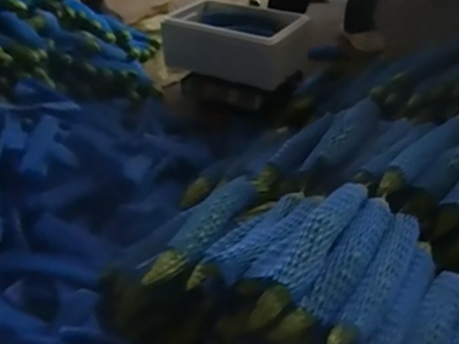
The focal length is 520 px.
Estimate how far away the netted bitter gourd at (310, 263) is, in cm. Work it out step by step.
Opposite edges: (350, 182), (258, 328)
Actual size ≈ 24.7 cm
Size in the image = √((350 - 258)² + (328 - 182)²) = 173 px
Depth = focal length · actual size / size in the image = 520 · 24.7 / 173 = 74.2 cm
